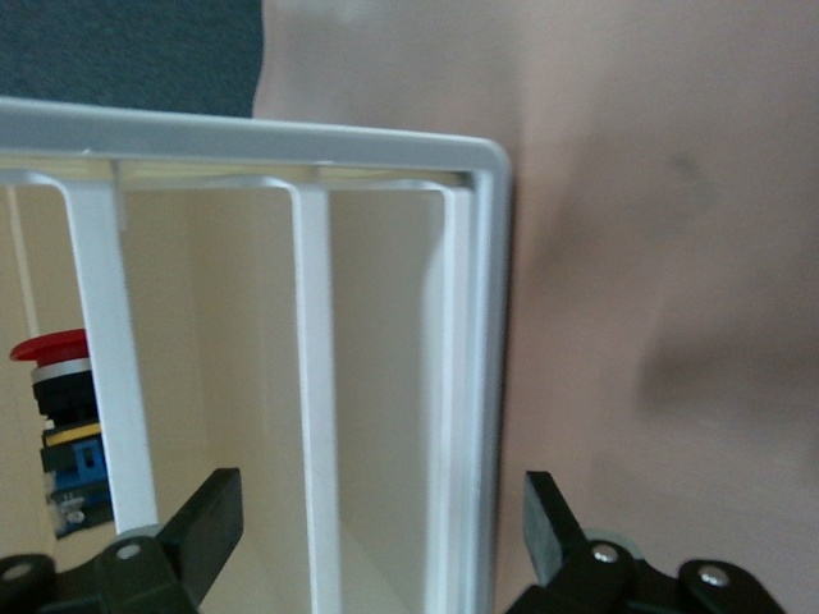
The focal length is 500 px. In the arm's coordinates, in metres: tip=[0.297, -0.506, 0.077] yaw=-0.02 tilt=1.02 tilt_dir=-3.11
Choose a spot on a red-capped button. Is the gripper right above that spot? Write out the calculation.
Red-capped button: at (60, 346)
Spot straight below the gripper: (559, 443)
Offset right in the picture ≈ -0.098 m
Offset up in the picture ≈ 0.047 m
Picture right, in the arm's axes = (cos(yaw), sin(yaw)) = (cos(-0.02), sin(-0.02)) = (1.000, -0.020)
Picture up, in the arm's axes = (-sin(yaw), cos(yaw)) = (0.020, 1.000)
Move = offset right × picture right + offset up × picture up = -0.098 × (1.000, -0.020) + 0.047 × (0.020, 1.000) = (-0.097, 0.049) m
New position = tip + move = (0.297, -0.506) + (-0.097, 0.049) = (0.200, -0.457) m
Distance to move = √((-0.097)² + 0.049²) = 0.109 m
Lined up (within 0.02 m)? 0.109 ≥ 0.02, so no
